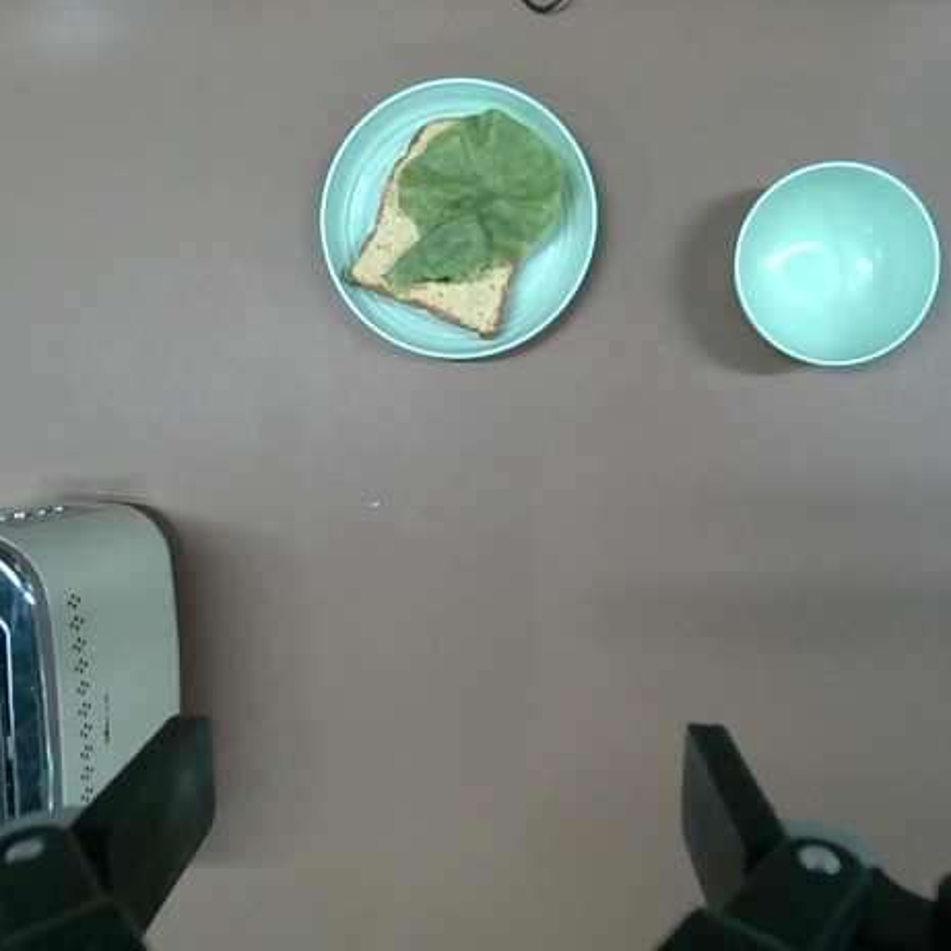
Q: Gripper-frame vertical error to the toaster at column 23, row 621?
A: down by 5.1 centimeters
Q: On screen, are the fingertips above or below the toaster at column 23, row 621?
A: below
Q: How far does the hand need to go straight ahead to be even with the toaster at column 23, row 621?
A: 27.8 centimeters
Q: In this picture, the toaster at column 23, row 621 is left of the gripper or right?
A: left
